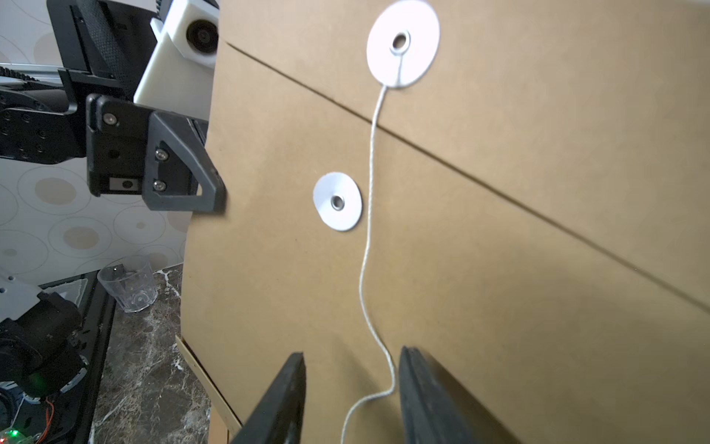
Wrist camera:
alignment offset from the gripper axis to the white disc at (x=403, y=40) (inches): 0.6 to the right and 4.0 up
